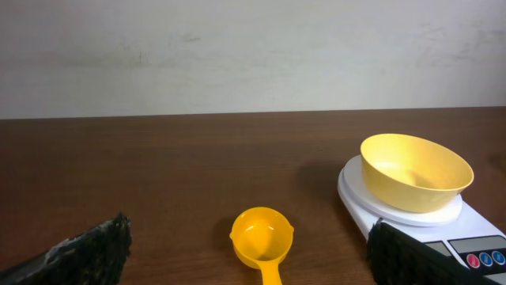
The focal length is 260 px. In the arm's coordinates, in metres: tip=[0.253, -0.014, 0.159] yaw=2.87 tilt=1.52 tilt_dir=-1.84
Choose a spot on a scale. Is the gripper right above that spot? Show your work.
Scale: at (452, 229)
Spot straight below the gripper: below the image
Offset right in the image ~ 0.230 m
Offset up in the image ~ 0.141 m
Image right, in the arm's axes = (cos(yaw), sin(yaw)) = (cos(2.87), sin(2.87)) = (-0.963, 0.268)
Image up, in the arm's axes = (-sin(yaw), cos(yaw)) = (-0.268, -0.963)
Move = offset right * image right + offset up * image up = 0.230 * (-0.963, 0.268) + 0.141 * (-0.268, -0.963) = (-0.259, -0.074) m
New position = tip + move = (0.253, -0.014) + (-0.259, -0.074) = (-0.006, -0.088) m
Distance to move = sqrt((-0.259)**2 + (-0.074)**2) = 0.269 m
Lined up (within 0.02 m)? 0.269 >= 0.02, so no
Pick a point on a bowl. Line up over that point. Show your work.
Bowl: at (417, 174)
Spot straight below the gripper: below the image
Offset right in the image ~ 0.224 m
Offset up in the image ~ 0.217 m
Image right, in the arm's axes = (cos(yaw), sin(yaw)) = (cos(2.87), sin(2.87)) = (-0.963, 0.268)
Image up, in the arm's axes = (-sin(yaw), cos(yaw)) = (-0.268, -0.963)
Move = offset right * image right + offset up * image up = 0.224 * (-0.963, 0.268) + 0.217 * (-0.268, -0.963) = (-0.274, -0.149) m
New position = tip + move = (0.253, -0.014) + (-0.274, -0.149) = (-0.021, -0.163) m
Distance to move = sqrt((-0.274)**2 + (-0.149)**2) = 0.312 m
Already lined up (within 0.02 m)? 0.312 >= 0.02, so no
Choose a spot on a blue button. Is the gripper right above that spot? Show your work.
Blue button: at (485, 260)
Spot straight below the gripper: below the image
Offset right in the image ~ 0.241 m
Offset up in the image ~ 0.105 m
Image right, in the arm's axes = (cos(yaw), sin(yaw)) = (cos(2.87), sin(2.87)) = (-0.963, 0.268)
Image up, in the arm's axes = (-sin(yaw), cos(yaw)) = (-0.268, -0.963)
Move = offset right * image right + offset up * image up = 0.241 * (-0.963, 0.268) + 0.105 * (-0.268, -0.963) = (-0.260, -0.037) m
New position = tip + move = (0.253, -0.014) + (-0.260, -0.037) = (-0.007, -0.051) m
Distance to move = sqrt((-0.260)**2 + (-0.037)**2) = 0.263 m
Lined up (within 0.02 m)? 0.263 >= 0.02, so no
